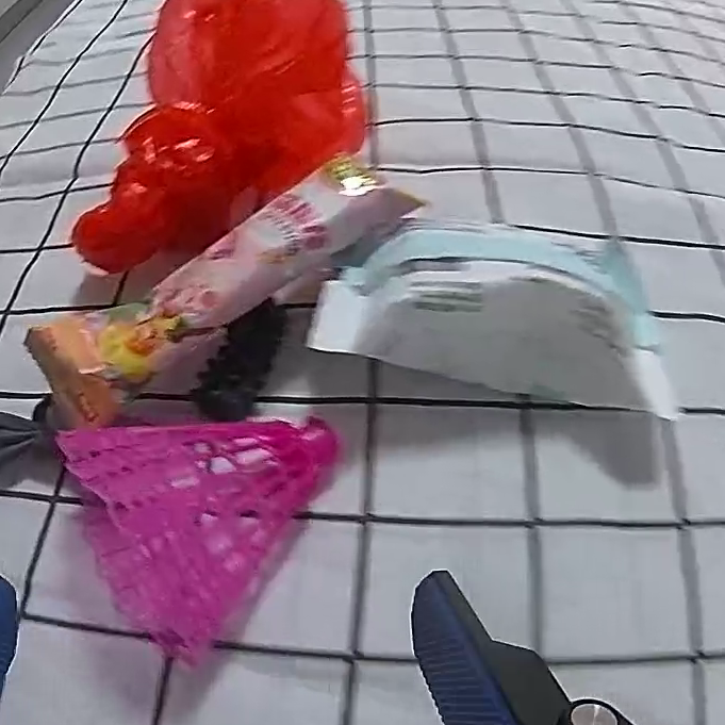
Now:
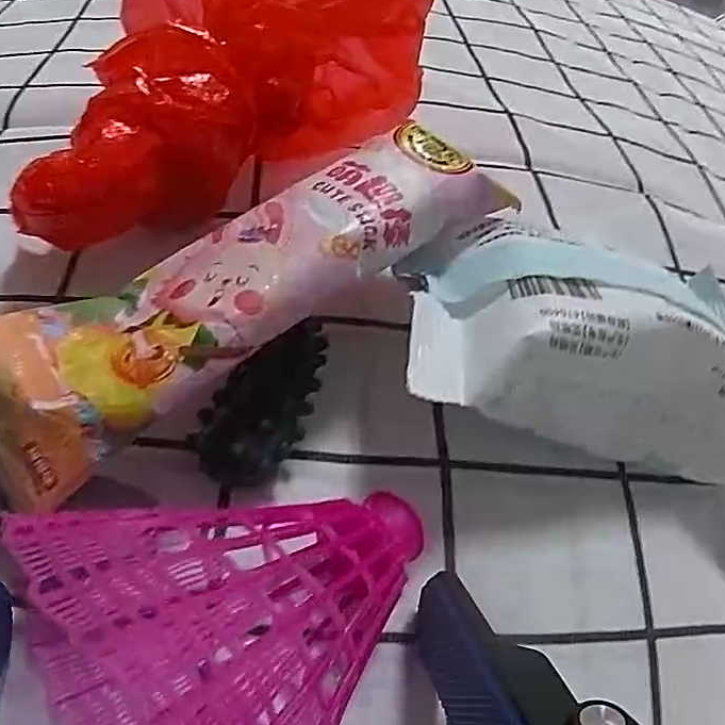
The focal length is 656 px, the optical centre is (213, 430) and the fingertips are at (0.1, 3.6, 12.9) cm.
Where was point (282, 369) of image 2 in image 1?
[250, 341]
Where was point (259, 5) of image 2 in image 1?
[231, 79]
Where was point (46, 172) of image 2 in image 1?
[92, 222]
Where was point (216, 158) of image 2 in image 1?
[211, 197]
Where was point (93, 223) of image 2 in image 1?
[128, 253]
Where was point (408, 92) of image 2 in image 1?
[351, 129]
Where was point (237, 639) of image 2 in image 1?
[206, 517]
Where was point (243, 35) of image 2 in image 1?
[222, 104]
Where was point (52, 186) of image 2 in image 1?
[97, 231]
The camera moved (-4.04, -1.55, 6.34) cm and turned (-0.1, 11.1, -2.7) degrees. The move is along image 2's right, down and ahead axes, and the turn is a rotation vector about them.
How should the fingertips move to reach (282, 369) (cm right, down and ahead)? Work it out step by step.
Match in image 1: (250, 341)
Lens distortion: small
Corrected for the turn = (250, 341) rotated by (0.1, -11.1, 2.7) degrees = (127, 338)
Shift in x = 127 - 282 = -155 px
Pixels from centre = 127 - 213 = -86 px
Depth = (focal length × move right - pixels from centre × move ahead) / shift = (656 × (-4.04) - (-86) × 6.34) / (-155) = (-2650.24 - (-545.24)) / (-155) = -2105 / (-155) = 13.6 cm
Right of the camera = (x - centre x) × depth / focal length = (282 - 213) × 13.6 / 656 = 1.4 cm
Down from the camera = (y - centre y) × depth / focal length = (369 - 430) × 13.6 / 656 = -1.3 cm
From the fingertips = (right, down, depth) - fingertips = (1.4, -1.3, 13.6) - (0.1, 3.6, 12.9) = (1.3, -4.9, 0.7) cm
Between the fingers? no
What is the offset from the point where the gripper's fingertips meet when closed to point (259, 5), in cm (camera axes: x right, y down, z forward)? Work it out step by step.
Match in image 1: (231, 79)
Lens distortion: significant, but it mostly cancels in the depth
Corrected for the turn = (231, 79) rotated by (0.1, -11.1, 2.7) degrees = (120, 72)
Shift in x = 120 - 259 = -139 px
Pixels from centre = 120 - 213 = -93 px
Depth = (focal length × move right - pixels from centre × move ahead) / shift = (656 × (-4.04) - (-93) × 6.34) / (-139) = (-2650.24 - (-589.62)) / (-139) = -2060.62 / (-139) = 14.8 cm
Right of the camera ≈ 1.2 cm
Down from the camera ≈ -11.3 cm
From the fingertips = (right, down, depth) - fingertips = (1.2, -11.3, 14.8) - (0.1, 3.6, 12.9) = (1.1, -14.9, 1.9) cm
Between the fingers? no
